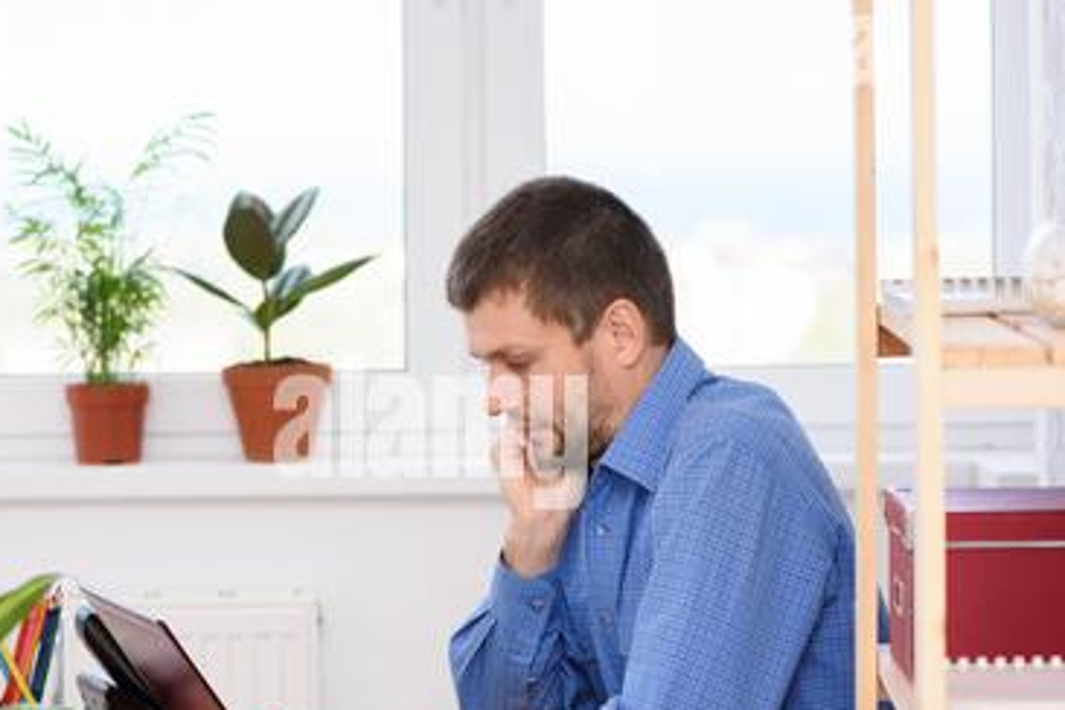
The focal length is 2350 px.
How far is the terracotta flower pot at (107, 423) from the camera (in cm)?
363.1
